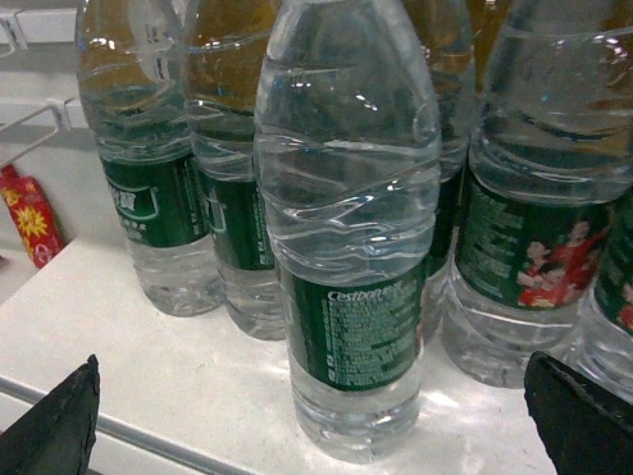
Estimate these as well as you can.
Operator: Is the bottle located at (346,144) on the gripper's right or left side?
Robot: Right.
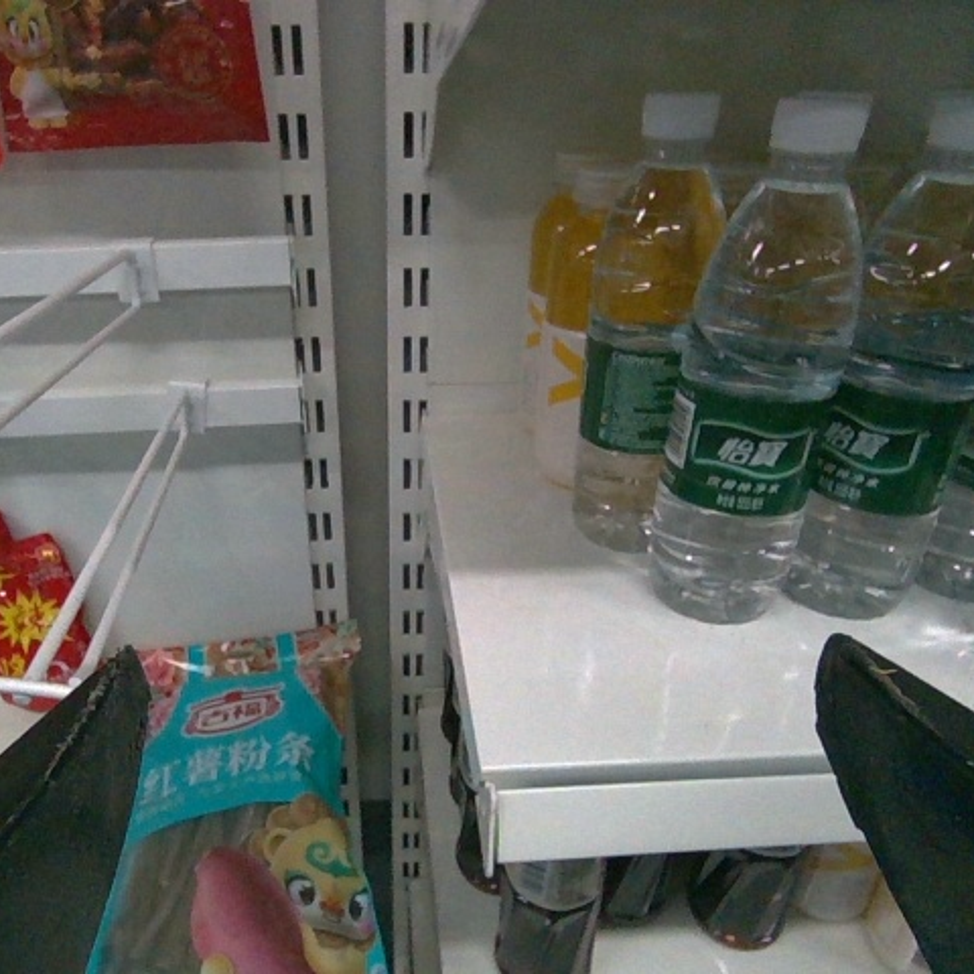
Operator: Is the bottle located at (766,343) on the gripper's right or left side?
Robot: Right.
